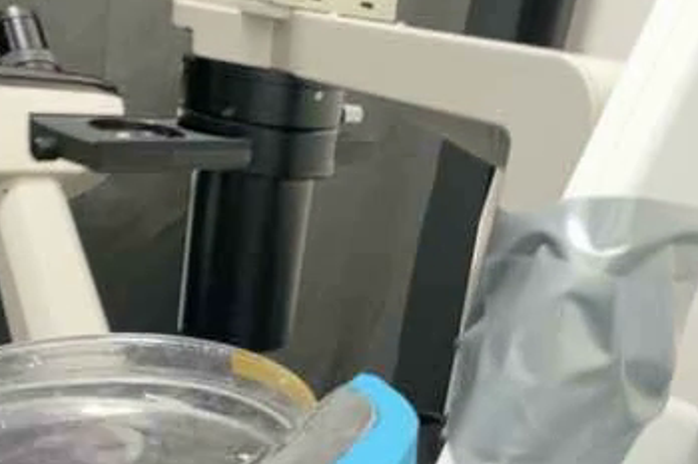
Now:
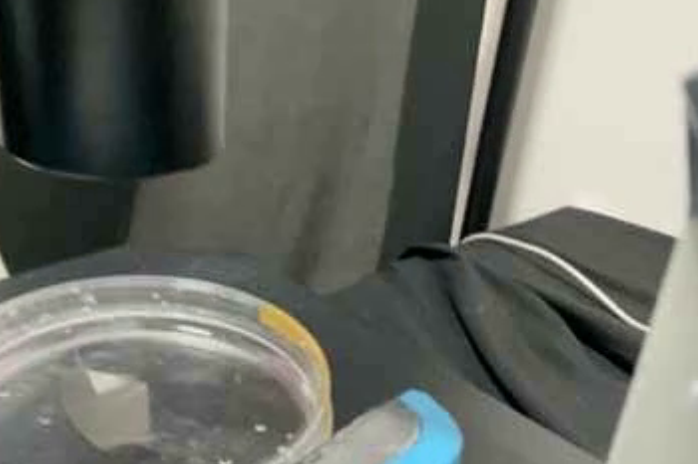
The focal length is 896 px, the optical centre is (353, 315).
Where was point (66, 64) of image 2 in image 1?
[225, 301]
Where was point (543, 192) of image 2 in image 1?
hidden
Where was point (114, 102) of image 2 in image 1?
[244, 319]
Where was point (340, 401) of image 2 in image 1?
out of view
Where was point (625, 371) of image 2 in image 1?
out of view
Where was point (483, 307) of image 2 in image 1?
out of view
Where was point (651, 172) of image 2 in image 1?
hidden
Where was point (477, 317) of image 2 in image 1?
out of view
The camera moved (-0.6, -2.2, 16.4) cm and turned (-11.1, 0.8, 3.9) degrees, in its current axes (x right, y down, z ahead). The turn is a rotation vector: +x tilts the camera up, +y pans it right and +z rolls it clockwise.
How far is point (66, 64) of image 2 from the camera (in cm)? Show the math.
Match in image 1: (225, 301)
Lens distortion: small
Corrected for the turn = (225, 301) rotated by (11.1, -0.8, -3.9) degrees = (203, 134)
Shift in x = 203 - 66 = 137 px
Pixels from centre = 203 - 353 = -150 px
Depth = (focal length · move right - pixels from centre · move ahead) / shift = (896 · (-0.6) - (-150) · 16.4) / 137 = (-537.6 - (-2460)) / 137 = 1922.4 / 137 = 14.0 cm
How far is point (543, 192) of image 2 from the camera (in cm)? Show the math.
Match in image 1: hidden, so can't triangulate
Depth by eye ≈ 94.8 cm
